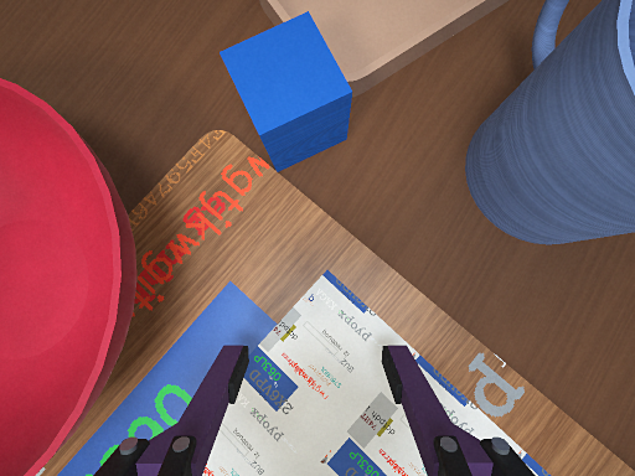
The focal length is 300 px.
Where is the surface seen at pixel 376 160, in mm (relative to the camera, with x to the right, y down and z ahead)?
(35, -46, 177)

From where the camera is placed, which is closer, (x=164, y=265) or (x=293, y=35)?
(x=293, y=35)

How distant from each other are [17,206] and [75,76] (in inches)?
3.53

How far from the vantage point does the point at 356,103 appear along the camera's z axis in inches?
7.19

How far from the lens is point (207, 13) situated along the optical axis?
0.642ft

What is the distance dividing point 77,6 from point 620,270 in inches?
14.54

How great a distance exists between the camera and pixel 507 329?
0.528ft

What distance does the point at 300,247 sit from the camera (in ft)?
0.555

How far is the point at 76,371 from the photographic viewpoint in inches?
6.02

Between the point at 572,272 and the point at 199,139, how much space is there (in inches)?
8.91

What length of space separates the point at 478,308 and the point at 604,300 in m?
0.067

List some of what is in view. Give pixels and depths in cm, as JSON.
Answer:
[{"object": "cube", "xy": [292, 89], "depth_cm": 13.3}, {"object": "mug", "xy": [564, 134], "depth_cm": 10.3}]

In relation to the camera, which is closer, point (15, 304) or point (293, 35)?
point (293, 35)

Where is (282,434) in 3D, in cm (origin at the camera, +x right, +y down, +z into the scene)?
(-1.8, 10.2, 15.5)

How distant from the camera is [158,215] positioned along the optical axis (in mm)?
175

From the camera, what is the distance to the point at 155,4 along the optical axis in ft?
0.651

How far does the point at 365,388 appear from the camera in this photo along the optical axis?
15.7cm
